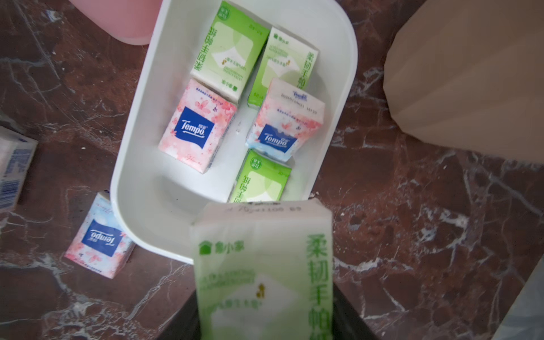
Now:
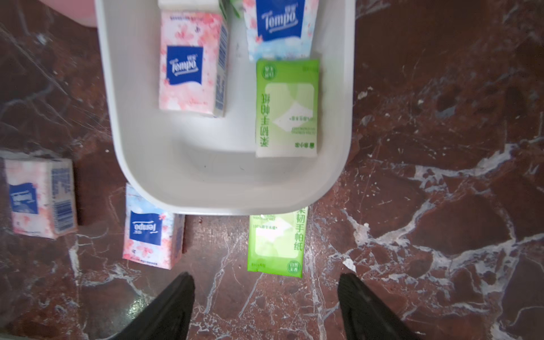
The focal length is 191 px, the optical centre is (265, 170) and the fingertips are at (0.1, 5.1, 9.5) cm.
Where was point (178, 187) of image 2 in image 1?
[151, 220]
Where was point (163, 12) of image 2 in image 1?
[192, 81]
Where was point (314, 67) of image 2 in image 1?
[287, 174]
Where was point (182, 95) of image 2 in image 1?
[183, 150]
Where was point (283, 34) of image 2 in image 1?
[274, 146]
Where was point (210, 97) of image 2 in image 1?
[205, 161]
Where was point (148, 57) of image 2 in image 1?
[164, 104]
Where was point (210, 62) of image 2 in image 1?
[216, 136]
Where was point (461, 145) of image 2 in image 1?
[354, 249]
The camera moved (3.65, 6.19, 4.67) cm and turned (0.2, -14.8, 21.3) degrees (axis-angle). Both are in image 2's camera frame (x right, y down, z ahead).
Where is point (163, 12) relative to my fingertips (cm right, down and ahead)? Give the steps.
In image 1: (192, 81)
Lens distortion: small
With the camera's turn undone = (192, 81) rotated by (-0.2, 14.8, -21.3) degrees = (219, 110)
Parallax in y = 110 - 12 = 98 px
Pixels from centre = 110 - 170 = -60 px
Depth = (focal length · move down - pixels from centre · move ahead) / parallax = (191 · 6.19 - (-60) · 4.67) / 98 = (1182.29 - (-280.2)) / 98 = 1462.49 / 98 = 14.9 cm
Right of the camera ≈ -7.9 cm
Down from the camera ≈ -11.5 cm
From the fingertips = (right, down, depth) - fingertips = (-7.9, -11.5, 14.9) - (0.1, 5.1, 9.5) = (-8.0, -16.6, 5.4) cm
Between the fingers? no
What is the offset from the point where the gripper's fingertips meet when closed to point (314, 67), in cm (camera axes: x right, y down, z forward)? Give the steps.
In image 1: (287, 174)
Lens distortion: small, but non-square pixels can throw off triangulation
Estimated depth ≈ 15.1 cm
Right of the camera ≈ 3.9 cm
Down from the camera ≈ -7.6 cm
From the fingertips = (right, down, depth) - fingertips = (3.9, -7.6, 15.1) - (0.1, 5.1, 9.5) = (3.8, -12.7, 5.6) cm
Between the fingers? no
